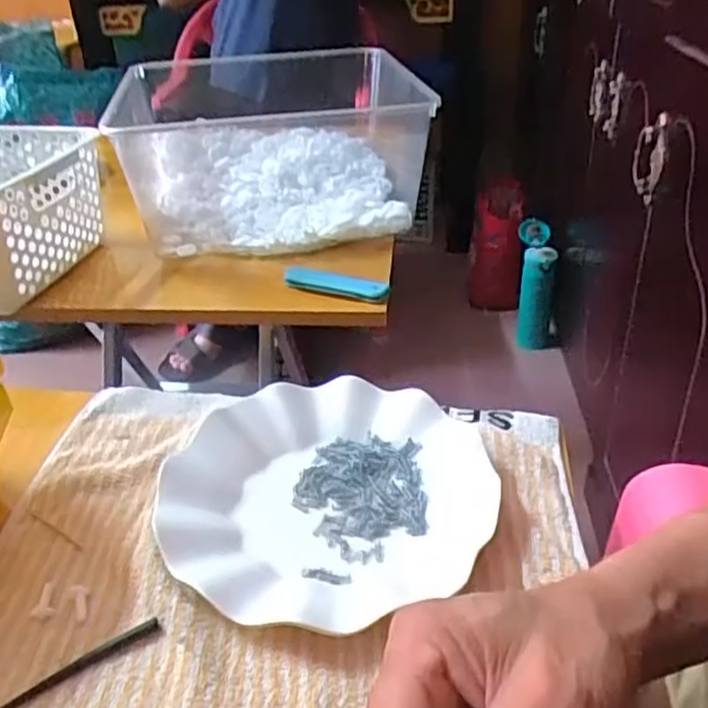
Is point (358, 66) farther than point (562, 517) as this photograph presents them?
Yes

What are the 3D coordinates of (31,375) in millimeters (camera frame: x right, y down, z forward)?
(-702, 46, 1524)

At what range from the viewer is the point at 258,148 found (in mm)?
812

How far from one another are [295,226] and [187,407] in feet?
0.90

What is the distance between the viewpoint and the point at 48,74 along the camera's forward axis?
1.48 m

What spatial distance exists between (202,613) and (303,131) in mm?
624

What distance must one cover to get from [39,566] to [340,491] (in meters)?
0.17

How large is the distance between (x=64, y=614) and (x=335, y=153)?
0.60 m

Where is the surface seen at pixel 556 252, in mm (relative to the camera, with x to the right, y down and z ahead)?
(405, -204, 1402)

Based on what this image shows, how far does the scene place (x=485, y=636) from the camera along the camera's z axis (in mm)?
240

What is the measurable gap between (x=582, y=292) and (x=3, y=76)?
3.925 ft

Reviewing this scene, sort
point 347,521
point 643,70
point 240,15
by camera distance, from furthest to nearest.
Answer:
point 240,15, point 643,70, point 347,521

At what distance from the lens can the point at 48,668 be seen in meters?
0.32

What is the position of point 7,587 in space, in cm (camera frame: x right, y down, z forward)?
(-18.0, 12.2, 36.4)

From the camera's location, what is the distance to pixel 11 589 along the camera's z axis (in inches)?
14.28

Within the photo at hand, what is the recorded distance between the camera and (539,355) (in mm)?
1481

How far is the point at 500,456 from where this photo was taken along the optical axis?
1.412 ft

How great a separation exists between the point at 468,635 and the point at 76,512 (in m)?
0.26

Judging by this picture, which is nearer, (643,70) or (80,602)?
(80,602)

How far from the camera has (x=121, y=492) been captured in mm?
418

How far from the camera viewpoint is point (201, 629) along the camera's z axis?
0.33 metres

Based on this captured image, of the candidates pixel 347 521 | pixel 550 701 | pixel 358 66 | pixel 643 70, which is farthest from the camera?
pixel 643 70

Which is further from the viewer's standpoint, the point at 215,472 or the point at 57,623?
the point at 215,472
